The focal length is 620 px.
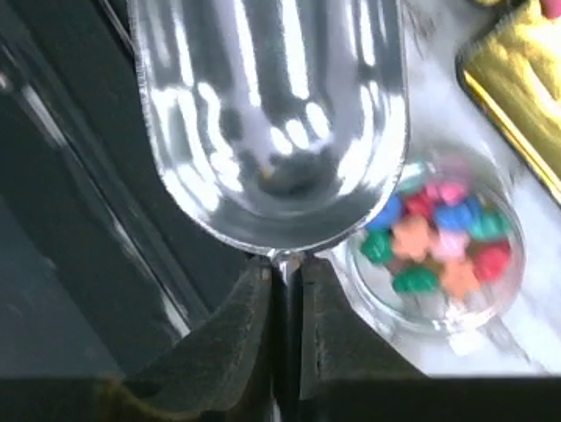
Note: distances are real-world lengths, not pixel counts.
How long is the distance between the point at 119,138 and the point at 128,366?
0.16 metres

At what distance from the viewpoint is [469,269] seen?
1.025 feet

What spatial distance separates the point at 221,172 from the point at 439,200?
180 mm

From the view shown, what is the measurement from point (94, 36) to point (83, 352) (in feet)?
0.69

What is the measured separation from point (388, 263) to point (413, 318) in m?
0.06

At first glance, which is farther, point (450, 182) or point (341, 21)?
point (450, 182)

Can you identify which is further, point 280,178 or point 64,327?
point 64,327

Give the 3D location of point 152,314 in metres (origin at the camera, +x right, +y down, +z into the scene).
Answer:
(-0.081, 0.066, 0.400)

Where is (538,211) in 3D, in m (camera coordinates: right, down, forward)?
(0.138, 0.000, 0.320)

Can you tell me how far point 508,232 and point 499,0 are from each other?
0.365 ft

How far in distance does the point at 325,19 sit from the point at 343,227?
0.05 metres

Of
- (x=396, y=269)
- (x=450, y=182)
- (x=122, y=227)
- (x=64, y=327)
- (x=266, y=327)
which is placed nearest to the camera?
(x=266, y=327)

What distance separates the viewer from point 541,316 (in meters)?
0.34

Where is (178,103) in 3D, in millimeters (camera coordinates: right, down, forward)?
(-23, -24, 141)

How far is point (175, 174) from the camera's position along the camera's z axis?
14.2 cm

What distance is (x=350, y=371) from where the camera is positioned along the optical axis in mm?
80

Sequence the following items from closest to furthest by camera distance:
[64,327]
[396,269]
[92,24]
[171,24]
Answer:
[171,24] < [396,269] < [92,24] < [64,327]

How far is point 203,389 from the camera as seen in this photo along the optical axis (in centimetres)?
7.2

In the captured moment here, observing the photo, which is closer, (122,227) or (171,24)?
(171,24)

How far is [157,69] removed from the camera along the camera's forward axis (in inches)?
5.45

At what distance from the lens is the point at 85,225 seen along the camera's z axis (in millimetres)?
391

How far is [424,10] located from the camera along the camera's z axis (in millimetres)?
300

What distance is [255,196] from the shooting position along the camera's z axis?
14.0cm
